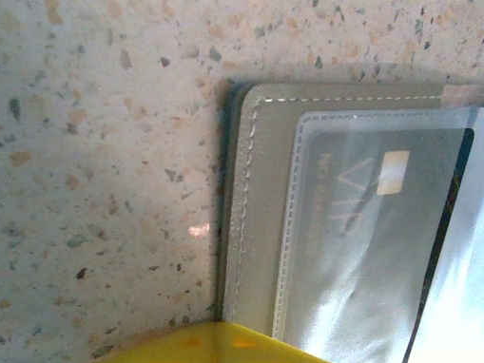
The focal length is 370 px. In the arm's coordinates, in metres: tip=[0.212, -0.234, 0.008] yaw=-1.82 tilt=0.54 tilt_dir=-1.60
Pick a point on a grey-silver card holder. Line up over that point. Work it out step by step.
Grey-silver card holder: at (341, 174)
Going straight down, the gripper lands at: (214, 339)
Error right in the picture ~ 0.031 m
Error up in the picture ~ 0.041 m
Picture right, in the arm's axes = (cos(yaw), sin(yaw)) = (cos(-1.82), sin(-1.82)) = (-0.247, -0.969)
Picture up, in the arm's axes = (-sin(yaw), cos(yaw)) = (0.969, -0.247)
Move = error right * picture right + error up * picture up = 0.031 * (-0.247, -0.969) + 0.041 * (0.969, -0.247) = (0.032, -0.040) m
New position = tip + move = (0.212, -0.234) + (0.032, -0.040) = (0.244, -0.274) m
Length of the move = sqrt(0.032**2 + (-0.040)**2) = 0.051 m
Already lined up (within 0.02 m)? 0.051 >= 0.02, so no
